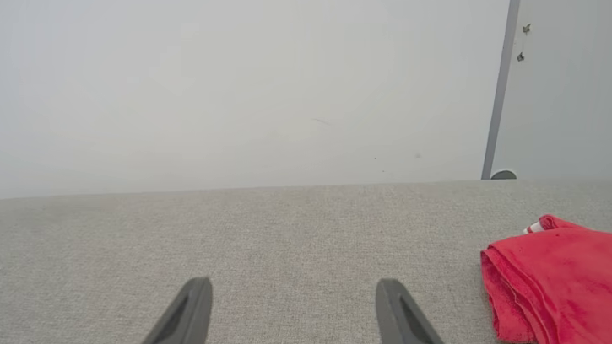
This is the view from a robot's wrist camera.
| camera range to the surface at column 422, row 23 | 58.7 cm. |
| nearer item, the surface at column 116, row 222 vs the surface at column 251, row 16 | The surface at column 116, row 222. |
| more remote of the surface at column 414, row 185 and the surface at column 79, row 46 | The surface at column 79, row 46. |
